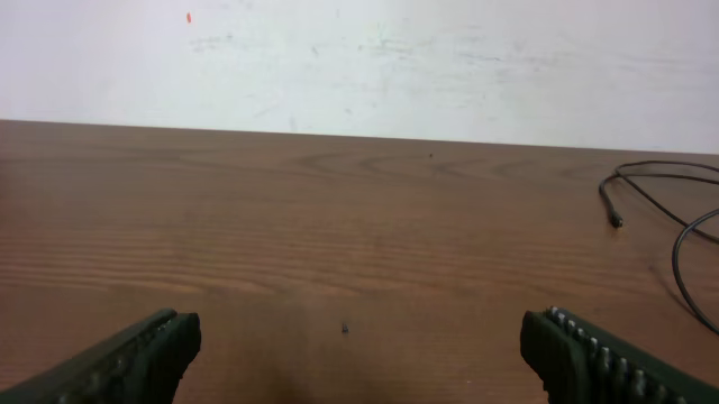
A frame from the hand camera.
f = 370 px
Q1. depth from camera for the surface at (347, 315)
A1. 11.8 inches or so.

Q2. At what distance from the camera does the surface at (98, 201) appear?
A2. Around 16.1 inches.

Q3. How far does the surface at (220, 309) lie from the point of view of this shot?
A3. Looks like 11.6 inches.

